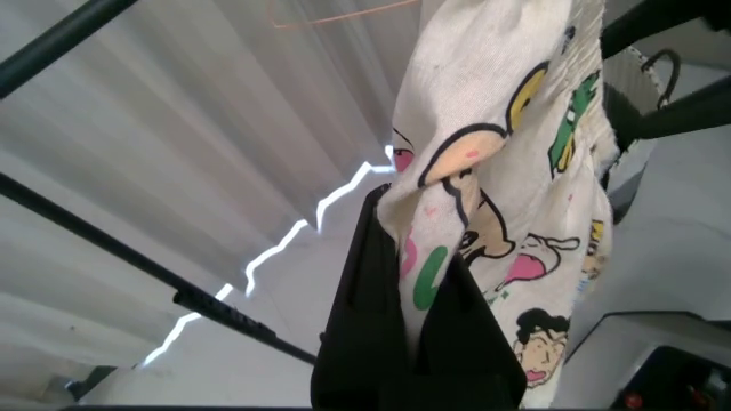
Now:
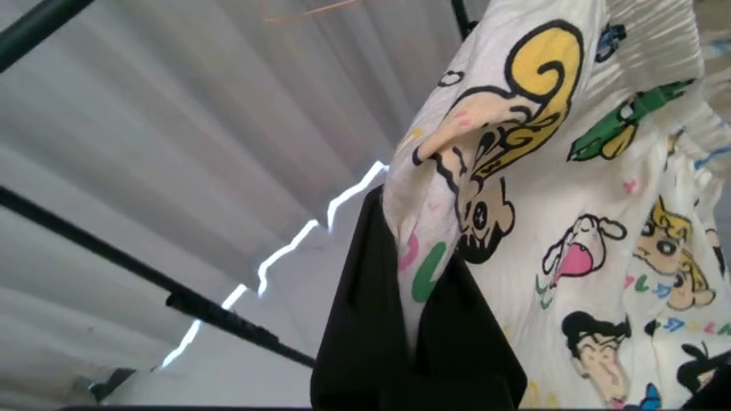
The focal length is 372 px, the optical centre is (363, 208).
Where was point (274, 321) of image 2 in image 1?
[262, 319]
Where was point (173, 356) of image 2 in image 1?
[156, 354]
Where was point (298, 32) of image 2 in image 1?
[295, 35]
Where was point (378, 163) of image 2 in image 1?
[366, 164]
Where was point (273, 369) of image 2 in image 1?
[261, 367]
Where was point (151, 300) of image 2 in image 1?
[138, 300]
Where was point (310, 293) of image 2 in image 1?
[298, 292]
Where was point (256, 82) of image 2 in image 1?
[251, 83]
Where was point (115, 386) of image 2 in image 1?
[94, 384]
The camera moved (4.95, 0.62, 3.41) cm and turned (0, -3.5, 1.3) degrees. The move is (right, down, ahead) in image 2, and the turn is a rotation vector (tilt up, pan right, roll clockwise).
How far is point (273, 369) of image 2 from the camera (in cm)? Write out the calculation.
Match in image 1: (261, 367)
Lens distortion: small
Corrected for the turn = (261, 367) rotated by (0, 3.5, -1.3) degrees = (289, 367)
Disparity in x = 289 - 273 = 16 px
Pixels from centre = 289 - 363 = -74 px
Depth = (focal length × move right - pixels from centre × move ahead) / disparity = (372 × 4.95 - (-74) × 3.41) / 16 = (1841.4 - (-252.34)) / 16 = 2093.74 / 16 = 130.9 cm
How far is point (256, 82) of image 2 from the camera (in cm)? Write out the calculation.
Match in image 1: (251, 83)
Lens distortion: small
Corrected for the turn = (251, 83) rotated by (0, 3.5, -1.3) degrees = (273, 87)
Disparity in x = 273 - 256 = 17 px
Pixels from centre = 273 - 363 = -90 px
Depth = (focal length × move right - pixels from centre × move ahead) / disparity = (372 × 4.95 - (-90) × 3.41) / 17 = (1841.4 - (-306.9)) / 17 = 2148.3 / 17 = 126.4 cm
